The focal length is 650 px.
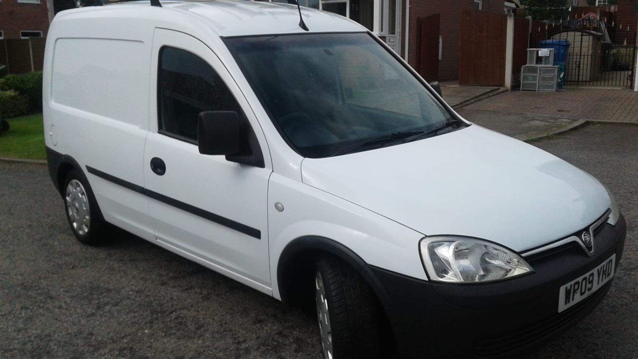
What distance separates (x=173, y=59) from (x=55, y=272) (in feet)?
6.78

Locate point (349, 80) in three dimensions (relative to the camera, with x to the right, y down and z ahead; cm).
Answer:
(20, -64, 418)

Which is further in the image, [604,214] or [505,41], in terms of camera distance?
[505,41]

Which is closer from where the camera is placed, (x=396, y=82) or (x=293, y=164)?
(x=293, y=164)

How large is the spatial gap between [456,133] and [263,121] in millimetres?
1300

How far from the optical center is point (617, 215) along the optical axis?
143 inches

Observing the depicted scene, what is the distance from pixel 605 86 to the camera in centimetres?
1705

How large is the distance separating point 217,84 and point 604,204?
2303 millimetres

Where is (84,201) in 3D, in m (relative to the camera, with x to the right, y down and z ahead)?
(-1.95, 0.18, 5.39)

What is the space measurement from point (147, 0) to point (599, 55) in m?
16.3

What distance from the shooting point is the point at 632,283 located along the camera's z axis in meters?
4.43

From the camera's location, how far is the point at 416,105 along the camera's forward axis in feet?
14.2

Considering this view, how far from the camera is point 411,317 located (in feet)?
9.44

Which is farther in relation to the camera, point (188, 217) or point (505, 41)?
point (505, 41)

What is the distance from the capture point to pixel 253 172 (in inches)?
143

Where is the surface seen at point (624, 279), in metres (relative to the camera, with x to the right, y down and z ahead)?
(2.11, 0.69, 4.48)

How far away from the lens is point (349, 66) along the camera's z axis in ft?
14.0

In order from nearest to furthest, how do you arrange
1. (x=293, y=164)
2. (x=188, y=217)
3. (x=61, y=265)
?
(x=293, y=164), (x=188, y=217), (x=61, y=265)

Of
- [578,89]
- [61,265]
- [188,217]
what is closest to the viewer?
[188,217]

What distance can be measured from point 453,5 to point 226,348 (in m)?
18.8

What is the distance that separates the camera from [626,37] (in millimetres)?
30734

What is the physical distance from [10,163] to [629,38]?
3008 centimetres

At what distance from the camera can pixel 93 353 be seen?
377 centimetres
